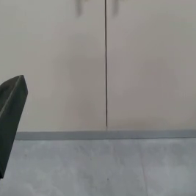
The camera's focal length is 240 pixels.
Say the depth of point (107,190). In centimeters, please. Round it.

77 cm.

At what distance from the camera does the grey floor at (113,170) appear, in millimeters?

822 mm.

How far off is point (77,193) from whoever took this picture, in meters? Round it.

0.77 m.

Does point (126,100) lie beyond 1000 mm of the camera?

No.

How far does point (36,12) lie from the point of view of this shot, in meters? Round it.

0.53 m.

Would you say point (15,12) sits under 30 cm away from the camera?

No.

